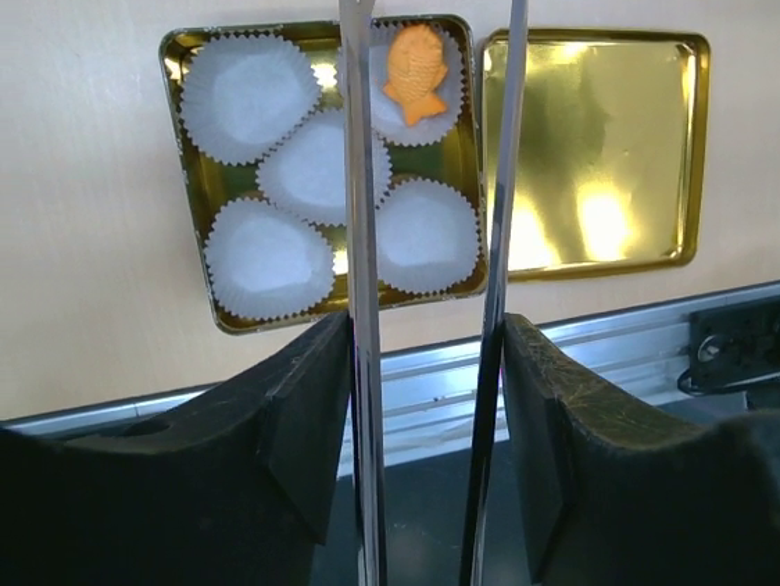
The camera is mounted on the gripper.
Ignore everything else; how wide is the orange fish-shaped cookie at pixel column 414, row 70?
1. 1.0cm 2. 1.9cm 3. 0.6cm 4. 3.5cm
4. 3.5cm
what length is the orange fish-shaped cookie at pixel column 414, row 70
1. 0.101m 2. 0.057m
2. 0.057m
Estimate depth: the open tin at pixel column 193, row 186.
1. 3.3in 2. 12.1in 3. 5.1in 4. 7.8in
2. 12.1in
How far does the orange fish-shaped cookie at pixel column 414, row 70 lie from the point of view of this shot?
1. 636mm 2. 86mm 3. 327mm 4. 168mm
3. 327mm
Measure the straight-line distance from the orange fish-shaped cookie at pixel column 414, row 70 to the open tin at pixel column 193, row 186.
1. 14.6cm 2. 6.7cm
1. 14.6cm
